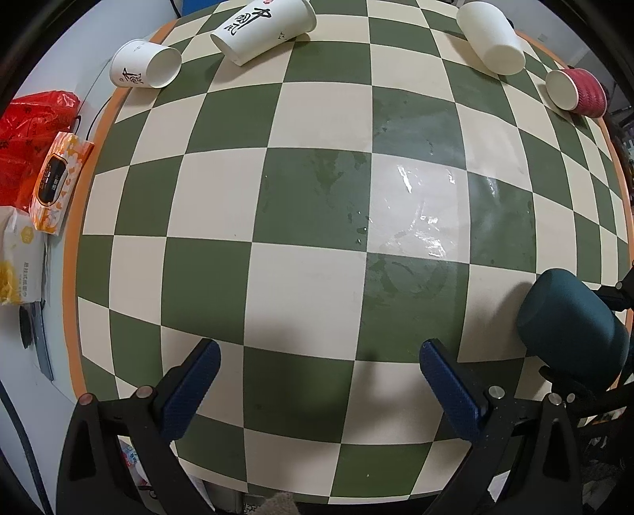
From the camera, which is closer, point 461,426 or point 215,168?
point 461,426

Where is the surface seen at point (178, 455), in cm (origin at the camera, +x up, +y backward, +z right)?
(-19.7, -16.6, -14.8)

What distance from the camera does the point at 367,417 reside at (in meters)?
0.157

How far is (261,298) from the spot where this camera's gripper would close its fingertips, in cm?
5.5

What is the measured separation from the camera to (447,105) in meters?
0.161

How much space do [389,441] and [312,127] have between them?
259mm

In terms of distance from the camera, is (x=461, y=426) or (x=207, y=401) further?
(x=207, y=401)

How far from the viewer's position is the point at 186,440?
0.166m

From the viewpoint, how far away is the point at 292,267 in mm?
165

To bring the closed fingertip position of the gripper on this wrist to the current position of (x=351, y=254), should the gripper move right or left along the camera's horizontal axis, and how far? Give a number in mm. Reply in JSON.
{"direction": "right", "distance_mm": 22}

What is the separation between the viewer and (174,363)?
0.169m

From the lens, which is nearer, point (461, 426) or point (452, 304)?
point (461, 426)

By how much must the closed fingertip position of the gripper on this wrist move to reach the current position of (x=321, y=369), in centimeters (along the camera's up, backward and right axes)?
(-3.6, -3.1, 0.2)

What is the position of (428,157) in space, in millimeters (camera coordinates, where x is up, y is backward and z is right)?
(87, -161, 85)

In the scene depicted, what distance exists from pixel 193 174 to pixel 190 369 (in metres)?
0.162

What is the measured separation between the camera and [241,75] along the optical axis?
0.176 metres

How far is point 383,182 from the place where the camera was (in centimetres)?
16.3

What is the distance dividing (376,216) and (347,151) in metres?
0.055

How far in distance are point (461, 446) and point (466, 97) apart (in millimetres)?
331

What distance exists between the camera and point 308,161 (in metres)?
0.168

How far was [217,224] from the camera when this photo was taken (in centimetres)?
17.1

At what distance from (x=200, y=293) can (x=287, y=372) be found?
0.289 feet

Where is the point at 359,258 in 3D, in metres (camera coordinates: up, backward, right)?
(0.007, -0.162, 0.027)

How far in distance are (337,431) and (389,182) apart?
192 millimetres

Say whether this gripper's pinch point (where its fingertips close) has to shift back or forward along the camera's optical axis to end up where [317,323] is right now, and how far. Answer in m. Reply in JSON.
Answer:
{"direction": "forward", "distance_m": 0.032}
